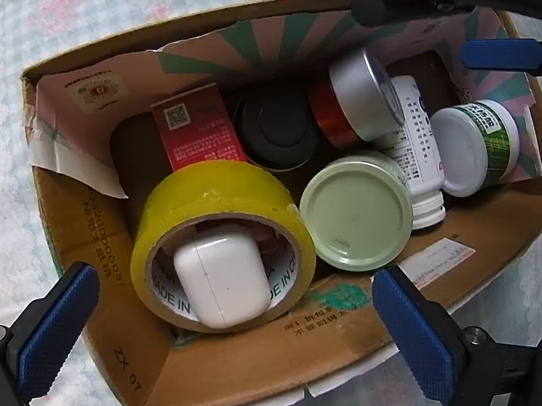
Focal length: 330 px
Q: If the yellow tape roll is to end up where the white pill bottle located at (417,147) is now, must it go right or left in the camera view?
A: right
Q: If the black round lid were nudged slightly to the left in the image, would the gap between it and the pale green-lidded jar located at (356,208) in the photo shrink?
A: no
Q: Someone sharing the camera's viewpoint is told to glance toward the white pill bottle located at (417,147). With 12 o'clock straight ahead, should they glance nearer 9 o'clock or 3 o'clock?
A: 3 o'clock
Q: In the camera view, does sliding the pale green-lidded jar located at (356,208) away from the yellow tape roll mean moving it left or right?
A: right
